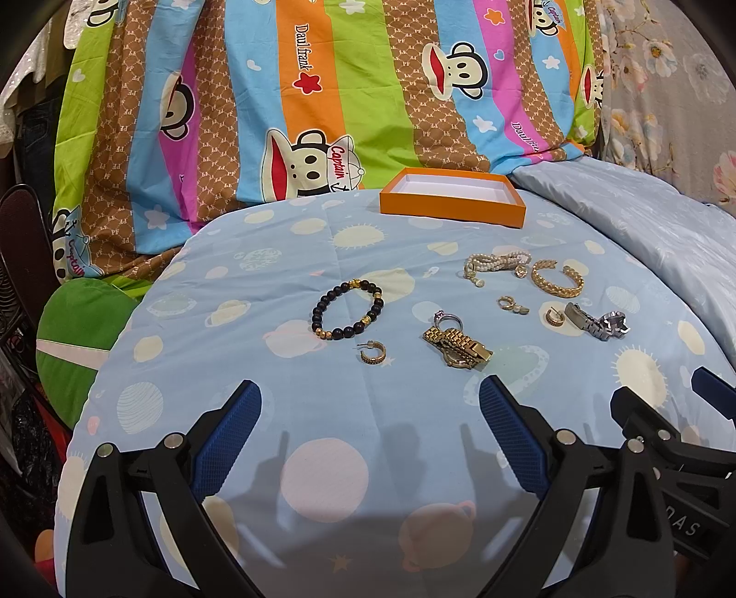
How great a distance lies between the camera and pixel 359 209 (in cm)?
41.2

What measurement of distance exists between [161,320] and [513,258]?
36.6 centimetres

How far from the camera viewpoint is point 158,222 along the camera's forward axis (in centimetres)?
49.0

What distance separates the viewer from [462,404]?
0.155 meters

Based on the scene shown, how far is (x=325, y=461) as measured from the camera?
134 mm

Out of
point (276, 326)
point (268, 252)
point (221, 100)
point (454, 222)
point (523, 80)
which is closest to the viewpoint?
point (276, 326)

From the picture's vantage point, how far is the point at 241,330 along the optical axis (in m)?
0.219

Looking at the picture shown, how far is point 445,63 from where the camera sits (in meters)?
0.534

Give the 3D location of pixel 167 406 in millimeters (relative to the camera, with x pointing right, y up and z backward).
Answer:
(-145, -78, -157)

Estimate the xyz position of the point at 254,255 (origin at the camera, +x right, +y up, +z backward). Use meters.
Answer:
(-0.138, 0.053, -0.323)

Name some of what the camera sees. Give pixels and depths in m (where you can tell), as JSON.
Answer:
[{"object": "green cushion", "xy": [78, 331]}, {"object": "gold watch", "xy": [458, 348], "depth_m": 0.179}, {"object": "striped cartoon monkey blanket", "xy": [322, 92], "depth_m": 0.506}, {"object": "empty orange box", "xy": [453, 203], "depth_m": 0.355}, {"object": "light blue sheet", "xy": [322, 460], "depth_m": 0.134}, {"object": "black bead bracelet", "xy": [347, 308]}]

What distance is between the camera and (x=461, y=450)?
0.132 metres

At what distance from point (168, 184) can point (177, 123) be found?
0.550ft

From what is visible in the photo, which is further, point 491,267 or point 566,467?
point 491,267

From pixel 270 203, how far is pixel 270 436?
443 mm

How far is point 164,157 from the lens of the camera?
469mm

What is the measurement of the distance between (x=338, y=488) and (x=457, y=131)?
0.696 meters

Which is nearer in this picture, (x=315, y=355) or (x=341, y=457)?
(x=341, y=457)
